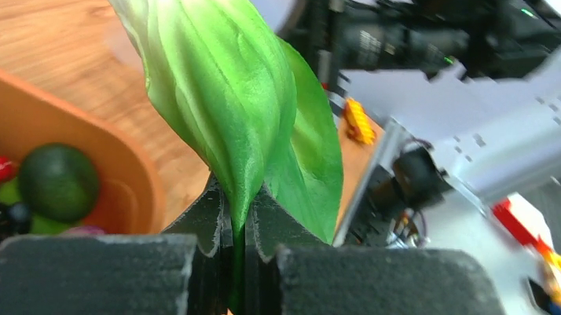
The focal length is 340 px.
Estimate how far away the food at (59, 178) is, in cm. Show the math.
Actual span ≈ 5.6 cm
Edge pixels: (47, 217), (70, 147)
Apparent span = √((70 - 47)² + (217 - 147)²) = 74 px
Depth = focal length · actual span / apparent span = 340 · 5.6 / 74 = 25.7 cm
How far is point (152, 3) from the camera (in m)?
0.121
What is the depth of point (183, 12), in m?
0.117
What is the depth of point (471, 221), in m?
0.746
